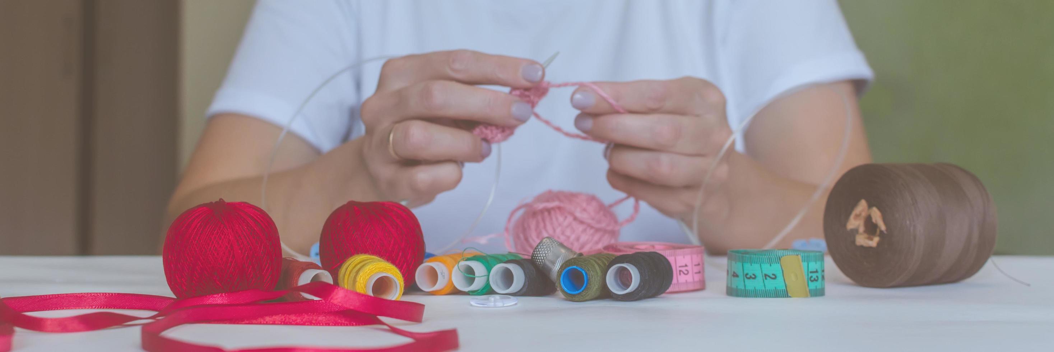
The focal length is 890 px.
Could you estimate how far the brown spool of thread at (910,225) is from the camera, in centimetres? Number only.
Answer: 53.0
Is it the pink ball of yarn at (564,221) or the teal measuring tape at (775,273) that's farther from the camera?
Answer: pink ball of yarn
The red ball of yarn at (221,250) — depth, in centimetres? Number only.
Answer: 46.2
